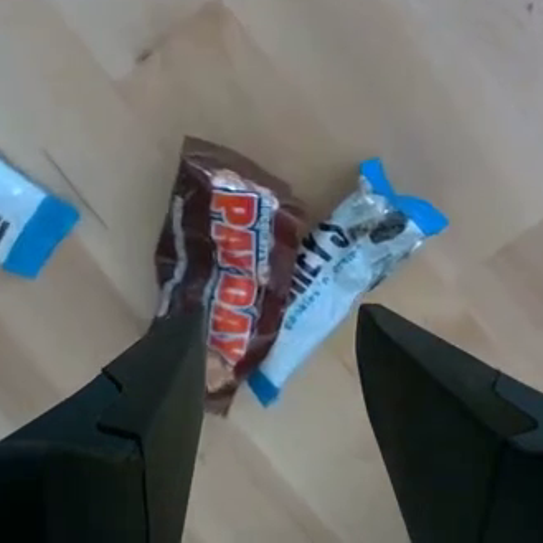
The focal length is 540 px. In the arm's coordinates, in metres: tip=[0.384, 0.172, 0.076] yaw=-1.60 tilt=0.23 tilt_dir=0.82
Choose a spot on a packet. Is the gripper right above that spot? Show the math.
Packet: at (231, 235)
Where the gripper would land: (312, 260)
Gap right in the picture ≈ -0.022 m
Gap up in the picture ≈ 0.010 m
Picture right, in the arm's axes = (cos(yaw), sin(yaw)) = (cos(-1.60), sin(-1.60)) = (-0.029, -1.000)
Picture up, in the arm's axes = (-sin(yaw), cos(yaw)) = (1.000, -0.029)
Move = gap right * picture right + gap up * picture up = -0.022 * (-0.029, -1.000) + 0.010 * (1.000, -0.029) = (0.011, 0.022) m
Target = tip + move = (0.384, 0.172) + (0.011, 0.022) = (0.395, 0.194) m
Distance to move = sqrt(0.011^2 + 0.022^2) = 0.025 m
Lined up (within 0.02 m)? 0.025 >= 0.02, so no
